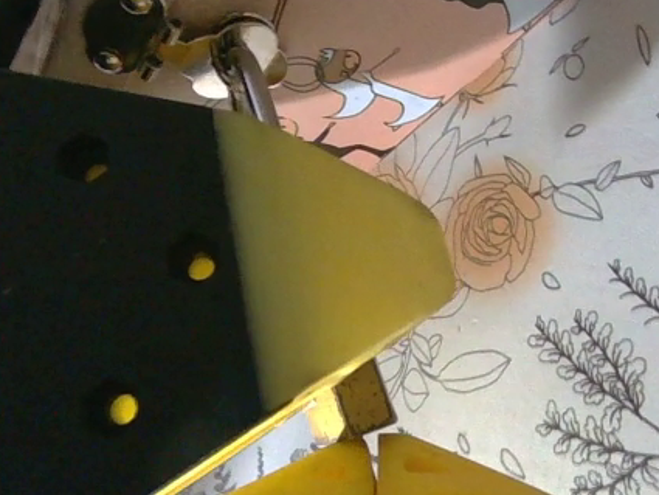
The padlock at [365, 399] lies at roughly 3 in from the camera.
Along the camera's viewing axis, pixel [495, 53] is 5 in out.
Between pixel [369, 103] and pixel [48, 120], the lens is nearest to pixel [48, 120].
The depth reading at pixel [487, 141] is 5 in.
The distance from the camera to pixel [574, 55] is 5 in.
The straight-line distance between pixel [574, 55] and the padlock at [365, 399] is 3 in.
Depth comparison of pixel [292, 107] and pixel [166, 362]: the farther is pixel [292, 107].
